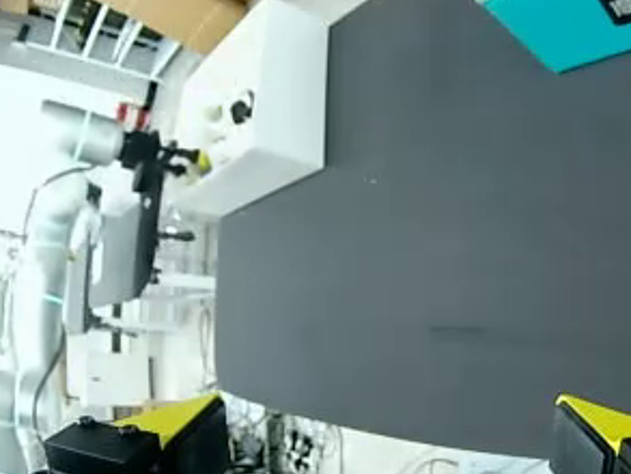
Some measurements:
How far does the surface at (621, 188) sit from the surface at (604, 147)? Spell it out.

five centimetres

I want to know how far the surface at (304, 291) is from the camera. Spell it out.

seventy-four centimetres

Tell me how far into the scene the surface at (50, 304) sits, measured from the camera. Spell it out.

seventy-eight centimetres

